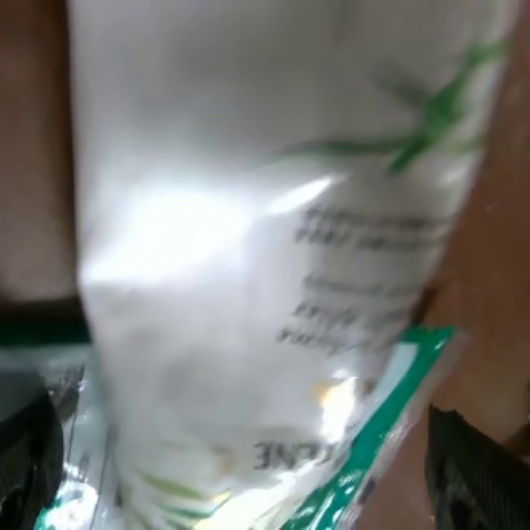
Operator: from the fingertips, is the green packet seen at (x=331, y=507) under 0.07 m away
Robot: No.
